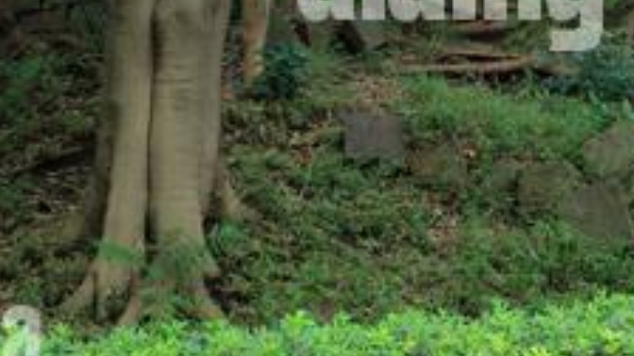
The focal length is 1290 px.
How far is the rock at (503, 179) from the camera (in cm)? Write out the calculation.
Edge pixels: (484, 180), (518, 180)
Physical span ≈ 25.2 cm
Span in pixels = 518 − 484 = 34 px
Depth = focal length × physical span ÷ span in pixels = 1290 × 25.2 ÷ 34 = 956.1 cm
